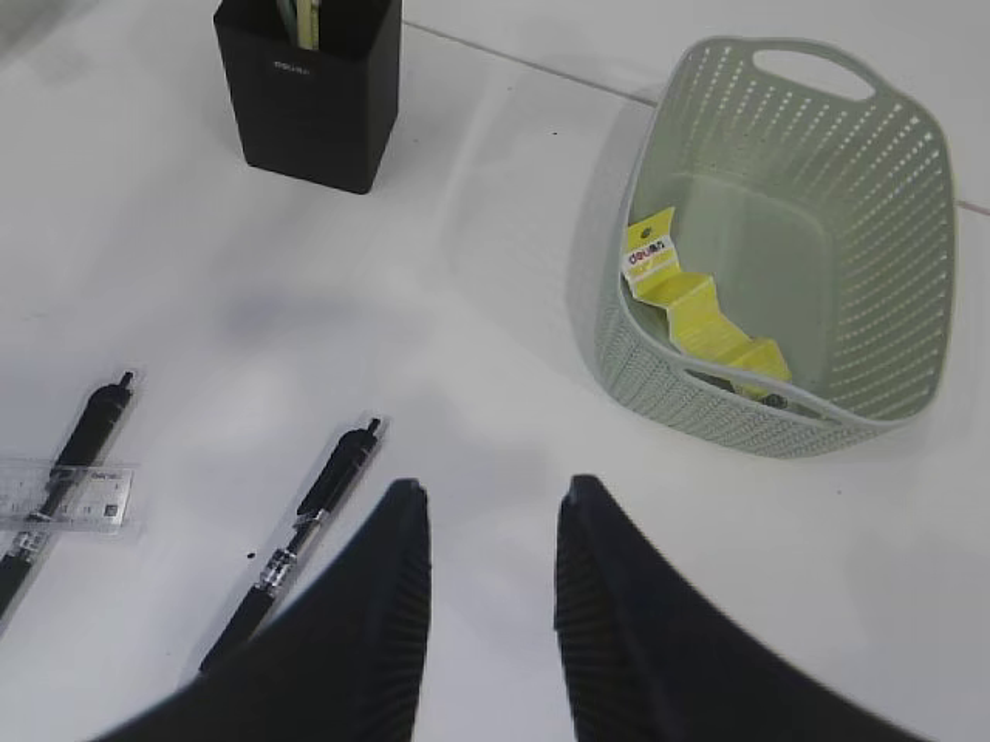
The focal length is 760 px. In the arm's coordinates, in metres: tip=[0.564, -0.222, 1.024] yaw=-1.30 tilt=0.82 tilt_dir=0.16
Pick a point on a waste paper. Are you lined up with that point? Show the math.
Waste paper: at (696, 303)
Spot straight below the gripper: (421, 598)
Error right in the image ≈ 0.150 m
Error up in the image ≈ 0.155 m
Image right, in the arm's axes = (cos(yaw), sin(yaw)) = (cos(-1.30), sin(-1.30)) = (0.267, -0.964)
Image up, in the arm's axes = (-sin(yaw), cos(yaw)) = (0.964, 0.267)
Move = error right × image right + error up × image up = 0.150 × (0.267, -0.964) + 0.155 × (0.964, 0.267) = (0.189, -0.103) m
Target = tip + move = (0.564, -0.222) + (0.189, -0.103) = (0.753, -0.325) m
Distance to move = √(0.189² + (-0.103)²) = 0.215 m
Lined up (within 0.02 m)? 0.215 ≥ 0.02, so no
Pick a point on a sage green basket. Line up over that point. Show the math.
Sage green basket: at (911, 200)
Spot straight below the gripper: (421, 598)
Error right in the image ≈ 0.259 m
Error up in the image ≈ 0.200 m
Image right, in the arm's axes = (cos(yaw), sin(yaw)) = (cos(-1.30), sin(-1.30)) = (0.267, -0.964)
Image up, in the arm's axes = (-sin(yaw), cos(yaw)) = (0.964, 0.267)
Move = error right × image right + error up × image up = 0.259 × (0.267, -0.964) + 0.200 × (0.964, 0.267) = (0.262, -0.196) m
Target = tip + move = (0.564, -0.222) + (0.262, -0.196) = (0.826, -0.418) m
Distance to move = √(0.262² + (-0.196)²) = 0.327 m
Lined up before the move (within 0.02 m)? 0.327 ≥ 0.02, so no
